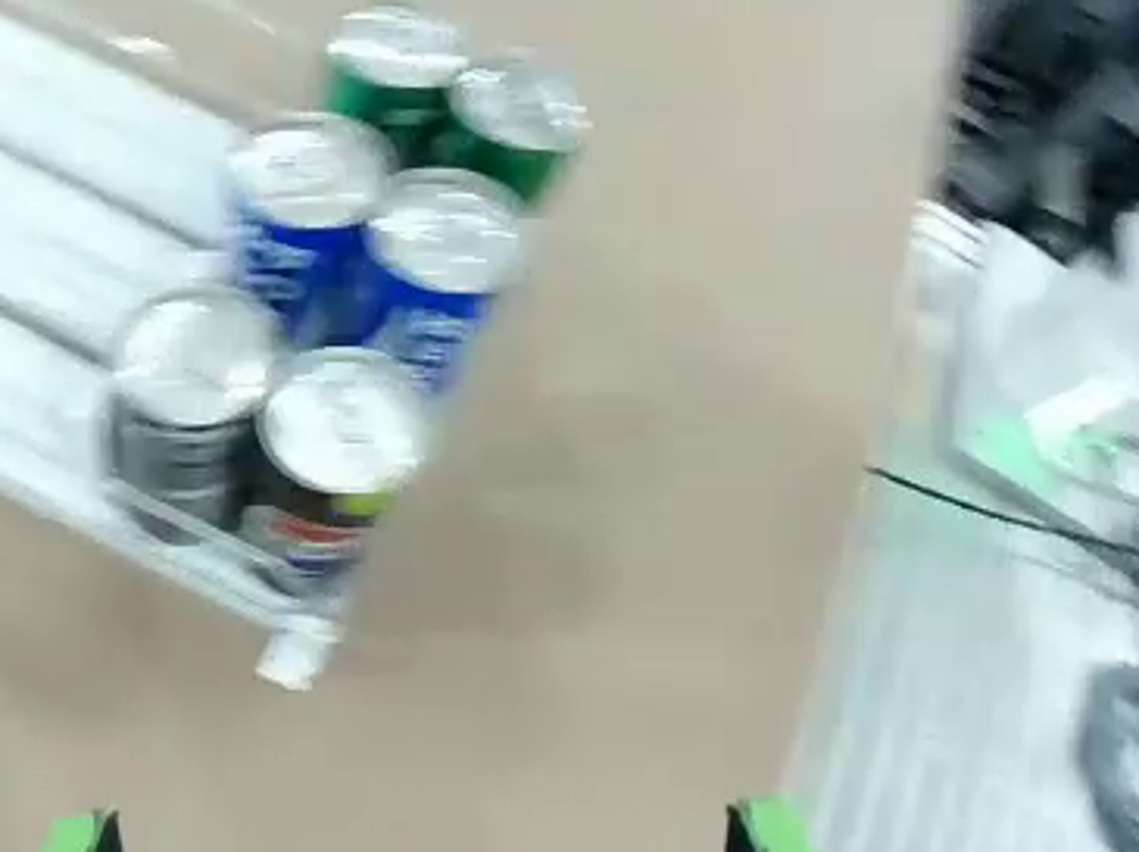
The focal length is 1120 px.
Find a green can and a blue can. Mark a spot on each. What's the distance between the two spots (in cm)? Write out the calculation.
Green can: pixel (394, 54), depth ≈ 40.0 cm
Blue can: pixel (310, 173), depth ≈ 36.8 cm
Offset across the image ≈ 6.2 cm
Depth offset = 40.0 - 36.8 = 3.2 cm
Total distance = √(offset across the image² + depth offset²) = √(6.2² + 3.2²) = 7.0 cm
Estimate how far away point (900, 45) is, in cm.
72.7
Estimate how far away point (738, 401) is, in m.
0.557
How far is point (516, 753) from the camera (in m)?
0.457
